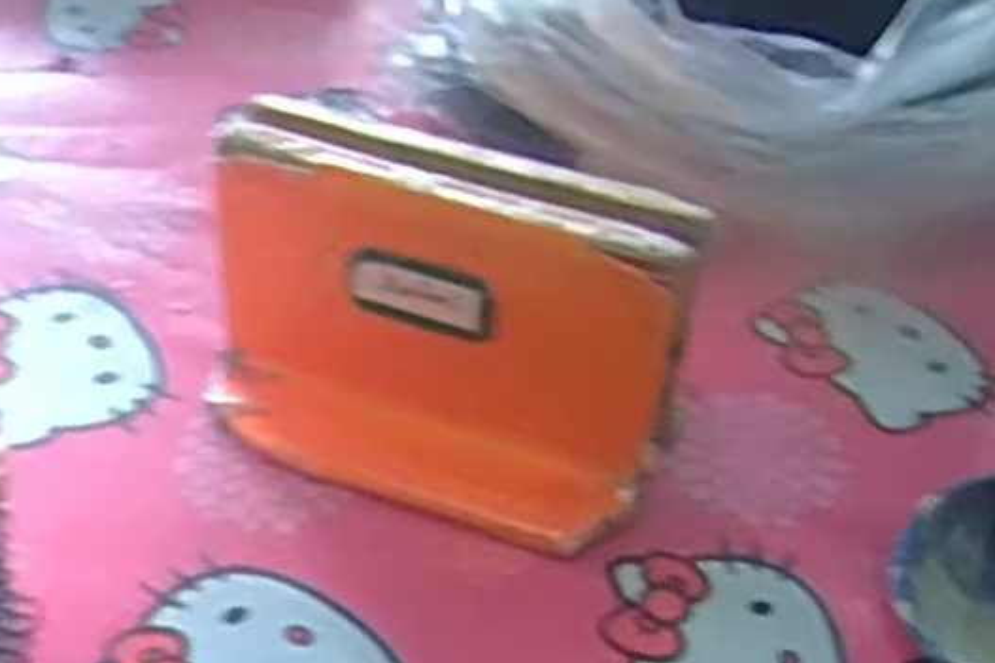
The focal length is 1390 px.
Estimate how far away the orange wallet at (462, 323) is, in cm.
46.3
